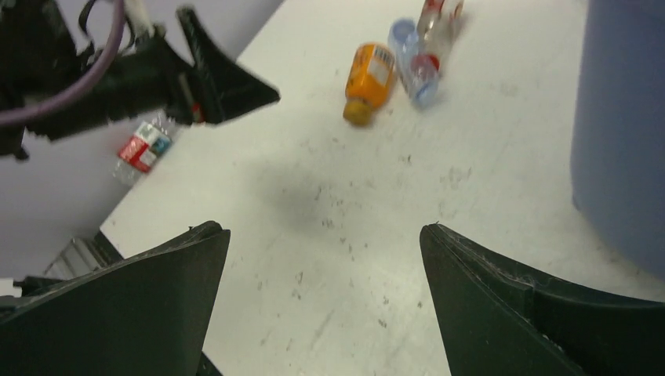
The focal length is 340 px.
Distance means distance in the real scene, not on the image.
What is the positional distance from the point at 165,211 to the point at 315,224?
319 millimetres

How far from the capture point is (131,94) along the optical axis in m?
0.297

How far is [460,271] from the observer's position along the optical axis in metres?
0.107

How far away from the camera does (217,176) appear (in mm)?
601

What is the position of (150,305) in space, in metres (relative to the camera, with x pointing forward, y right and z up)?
(0.086, -0.046, -0.030)

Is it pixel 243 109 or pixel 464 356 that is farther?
pixel 243 109

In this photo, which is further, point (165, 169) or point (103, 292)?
point (165, 169)

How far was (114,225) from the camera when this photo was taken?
2.167 ft

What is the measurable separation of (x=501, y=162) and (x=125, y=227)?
0.648 m

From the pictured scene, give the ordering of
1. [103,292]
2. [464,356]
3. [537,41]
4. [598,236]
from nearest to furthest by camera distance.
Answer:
[103,292], [464,356], [598,236], [537,41]

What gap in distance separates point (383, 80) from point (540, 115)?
0.694ft

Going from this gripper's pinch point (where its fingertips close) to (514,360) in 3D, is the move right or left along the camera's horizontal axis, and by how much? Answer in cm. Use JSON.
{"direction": "right", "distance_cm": 4.5}

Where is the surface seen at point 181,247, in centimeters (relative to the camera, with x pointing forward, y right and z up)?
(10.7, -4.7, -1.9)

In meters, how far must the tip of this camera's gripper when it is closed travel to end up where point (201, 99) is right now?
0.218

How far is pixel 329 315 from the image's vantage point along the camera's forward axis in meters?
0.391

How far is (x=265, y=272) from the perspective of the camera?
1.503 feet

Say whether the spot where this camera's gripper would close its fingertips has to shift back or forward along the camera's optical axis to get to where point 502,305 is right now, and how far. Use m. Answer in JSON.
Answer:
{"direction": "back", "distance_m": 0.067}

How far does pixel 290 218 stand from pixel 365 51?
0.269 metres

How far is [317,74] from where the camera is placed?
0.627 meters

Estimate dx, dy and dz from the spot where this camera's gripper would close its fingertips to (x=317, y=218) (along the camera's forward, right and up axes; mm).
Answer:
(317, -14, -24)

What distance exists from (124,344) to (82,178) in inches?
29.03

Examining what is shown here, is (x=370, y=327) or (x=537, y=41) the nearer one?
(x=370, y=327)

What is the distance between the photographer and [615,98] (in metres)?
0.192

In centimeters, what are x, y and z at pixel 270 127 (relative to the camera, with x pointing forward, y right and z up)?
(60.7, -10.5, 10.7)

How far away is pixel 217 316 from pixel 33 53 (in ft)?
1.147

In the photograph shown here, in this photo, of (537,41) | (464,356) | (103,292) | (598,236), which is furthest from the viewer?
(537,41)

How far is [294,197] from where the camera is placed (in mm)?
504
